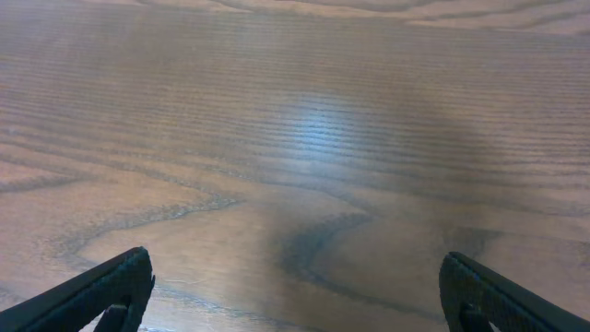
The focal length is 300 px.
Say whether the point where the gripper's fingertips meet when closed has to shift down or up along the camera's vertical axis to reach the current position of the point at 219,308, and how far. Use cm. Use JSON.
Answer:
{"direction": "down", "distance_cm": 4.4}

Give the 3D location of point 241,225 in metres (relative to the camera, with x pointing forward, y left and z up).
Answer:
(0.184, 0.031, -0.037)

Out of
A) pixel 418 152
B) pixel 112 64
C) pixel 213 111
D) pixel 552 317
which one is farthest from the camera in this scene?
pixel 112 64

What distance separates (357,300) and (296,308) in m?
0.034

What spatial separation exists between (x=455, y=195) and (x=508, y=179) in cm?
3.8

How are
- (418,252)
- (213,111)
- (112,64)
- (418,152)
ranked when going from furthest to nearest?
(112,64) > (213,111) > (418,152) > (418,252)

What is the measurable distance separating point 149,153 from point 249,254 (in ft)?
0.333

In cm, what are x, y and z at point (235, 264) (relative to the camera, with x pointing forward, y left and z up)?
(17.4, 3.3, -5.8)

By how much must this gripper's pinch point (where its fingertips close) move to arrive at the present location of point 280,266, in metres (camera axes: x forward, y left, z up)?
(0.078, 0.006, -0.024)

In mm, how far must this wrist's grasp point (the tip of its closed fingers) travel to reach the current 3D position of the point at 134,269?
47

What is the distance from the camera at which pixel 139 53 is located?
25.3 cm

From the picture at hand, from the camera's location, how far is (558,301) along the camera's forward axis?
16.0 centimetres

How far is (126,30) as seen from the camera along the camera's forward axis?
26.6cm

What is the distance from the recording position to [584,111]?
0.213 meters

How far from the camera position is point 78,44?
0.854 feet

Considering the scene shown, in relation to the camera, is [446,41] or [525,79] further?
[446,41]

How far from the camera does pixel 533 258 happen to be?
0.558 feet

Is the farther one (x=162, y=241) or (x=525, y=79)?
(x=525, y=79)

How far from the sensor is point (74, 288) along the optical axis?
66 mm

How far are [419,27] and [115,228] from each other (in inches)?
11.08

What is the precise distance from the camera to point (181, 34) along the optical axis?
0.859ft

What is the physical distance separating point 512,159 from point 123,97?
0.936ft

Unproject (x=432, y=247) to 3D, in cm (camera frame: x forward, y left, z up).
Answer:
(17.5, -8.3, -4.9)

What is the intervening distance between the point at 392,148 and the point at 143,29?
0.238m

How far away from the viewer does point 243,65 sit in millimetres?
243

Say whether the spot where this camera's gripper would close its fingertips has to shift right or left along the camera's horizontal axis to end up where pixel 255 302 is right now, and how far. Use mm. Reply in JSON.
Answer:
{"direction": "left", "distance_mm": 20}
